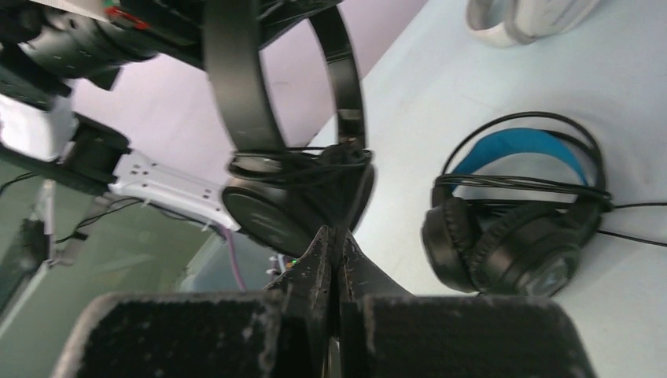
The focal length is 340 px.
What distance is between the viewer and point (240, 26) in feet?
0.450

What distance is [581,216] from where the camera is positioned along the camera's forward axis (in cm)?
29.9

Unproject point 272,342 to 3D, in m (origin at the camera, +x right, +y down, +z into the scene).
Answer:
(-0.006, 0.015, 0.032)

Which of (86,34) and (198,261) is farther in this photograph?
(198,261)

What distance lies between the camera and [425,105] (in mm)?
579

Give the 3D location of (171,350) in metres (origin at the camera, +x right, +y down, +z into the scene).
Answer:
(-0.015, 0.015, 0.031)

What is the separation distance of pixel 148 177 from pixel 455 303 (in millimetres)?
544

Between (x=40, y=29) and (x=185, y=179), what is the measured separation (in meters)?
0.320

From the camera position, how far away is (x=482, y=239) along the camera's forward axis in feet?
1.020

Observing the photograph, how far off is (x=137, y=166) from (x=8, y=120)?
0.155 meters

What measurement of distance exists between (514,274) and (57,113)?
473mm

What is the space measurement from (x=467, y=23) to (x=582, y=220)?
365 mm

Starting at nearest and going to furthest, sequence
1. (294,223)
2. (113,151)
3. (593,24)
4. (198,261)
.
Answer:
(294,223) < (593,24) < (113,151) < (198,261)

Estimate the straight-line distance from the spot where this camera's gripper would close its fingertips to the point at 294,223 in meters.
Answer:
0.037

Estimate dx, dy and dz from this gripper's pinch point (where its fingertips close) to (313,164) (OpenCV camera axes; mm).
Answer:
(-12, -31, 34)

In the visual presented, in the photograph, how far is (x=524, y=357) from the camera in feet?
0.098

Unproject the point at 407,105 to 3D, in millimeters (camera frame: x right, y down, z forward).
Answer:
(128, -153, 612)

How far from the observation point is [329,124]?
0.780 metres

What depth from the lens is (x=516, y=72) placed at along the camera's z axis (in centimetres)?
47.3

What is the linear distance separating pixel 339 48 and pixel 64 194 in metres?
0.752

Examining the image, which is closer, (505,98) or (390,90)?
(505,98)

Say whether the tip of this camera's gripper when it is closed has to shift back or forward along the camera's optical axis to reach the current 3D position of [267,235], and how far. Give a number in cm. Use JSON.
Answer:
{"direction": "forward", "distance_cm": 5.1}

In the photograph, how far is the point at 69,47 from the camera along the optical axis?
0.717 ft

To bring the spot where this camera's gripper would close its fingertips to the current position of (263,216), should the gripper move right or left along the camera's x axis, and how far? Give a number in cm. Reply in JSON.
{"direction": "left", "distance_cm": 3.8}

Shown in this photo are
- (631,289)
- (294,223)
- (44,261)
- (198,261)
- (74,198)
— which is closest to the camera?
(294,223)

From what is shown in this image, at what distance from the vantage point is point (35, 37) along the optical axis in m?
0.220
